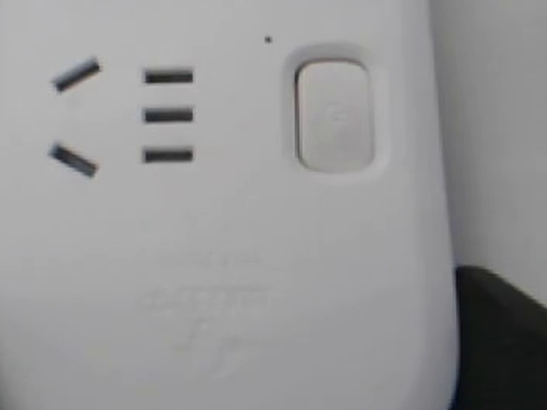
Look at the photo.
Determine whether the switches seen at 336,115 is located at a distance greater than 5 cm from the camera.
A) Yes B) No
A

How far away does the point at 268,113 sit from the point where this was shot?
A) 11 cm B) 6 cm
A

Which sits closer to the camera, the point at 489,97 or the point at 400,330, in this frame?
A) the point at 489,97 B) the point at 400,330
B

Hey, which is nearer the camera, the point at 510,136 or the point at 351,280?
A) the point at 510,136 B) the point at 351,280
B

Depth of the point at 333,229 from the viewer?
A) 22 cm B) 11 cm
B

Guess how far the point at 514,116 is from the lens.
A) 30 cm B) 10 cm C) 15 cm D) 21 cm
C

